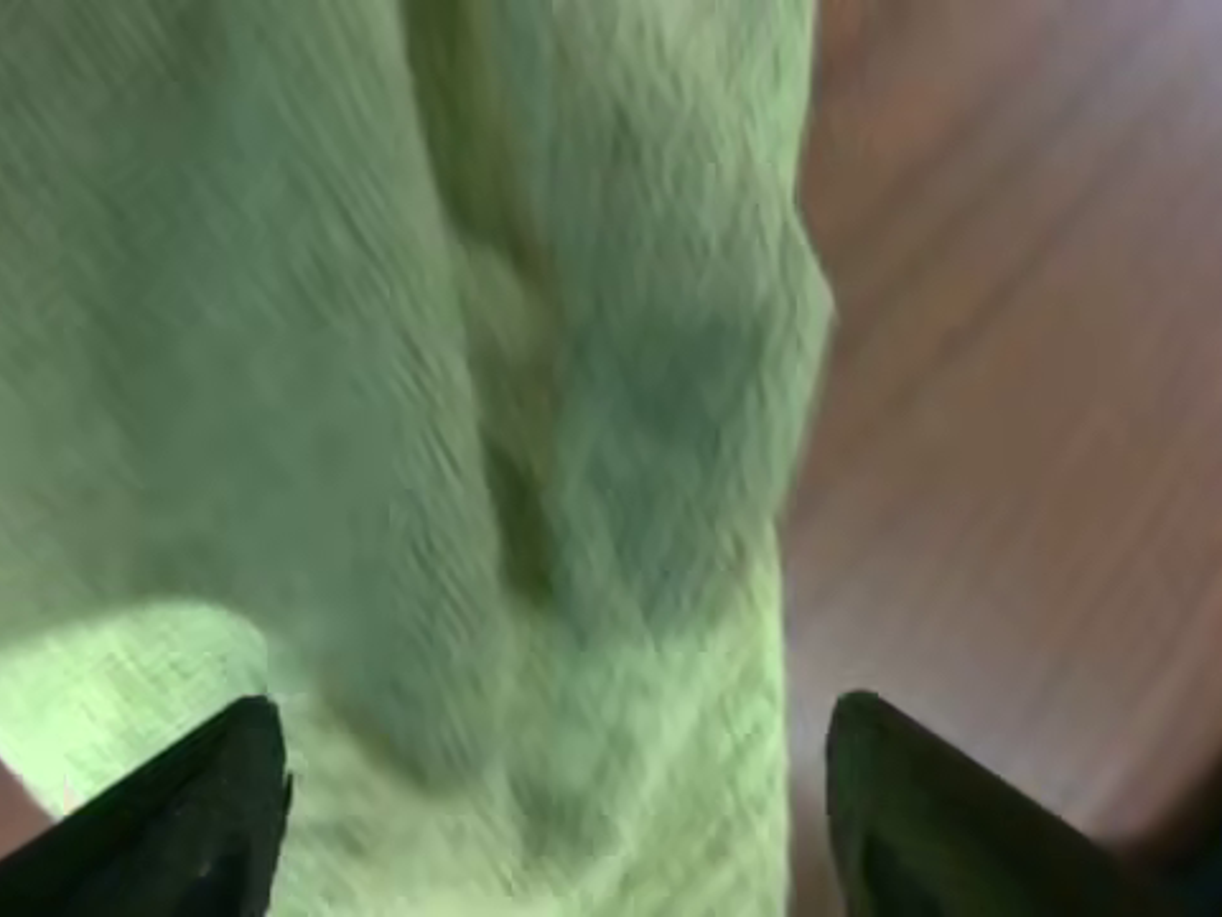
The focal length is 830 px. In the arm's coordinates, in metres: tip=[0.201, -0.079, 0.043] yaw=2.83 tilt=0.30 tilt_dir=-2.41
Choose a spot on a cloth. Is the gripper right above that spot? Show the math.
Cloth: at (283, 309)
Spot straight below the gripper: (524, 689)
Gap right in the image ~ -0.028 m
Gap up in the image ~ 0.051 m
Image right, in the arm's axes = (cos(yaw), sin(yaw)) = (cos(2.83), sin(2.83)) = (-0.952, 0.307)
Image up, in the arm's axes = (-sin(yaw), cos(yaw)) = (-0.307, -0.952)
Move = gap right * image right + gap up * image up = -0.028 * (-0.952, 0.307) + 0.051 * (-0.307, -0.952) = (0.011, -0.057) m
New position = tip + move = (0.201, -0.079) + (0.011, -0.057) = (0.212, -0.136) m
Distance to move = sqrt(0.011**2 + (-0.057)**2) = 0.058 m
Lined up (within 0.02 m)? 0.058 >= 0.02, so no
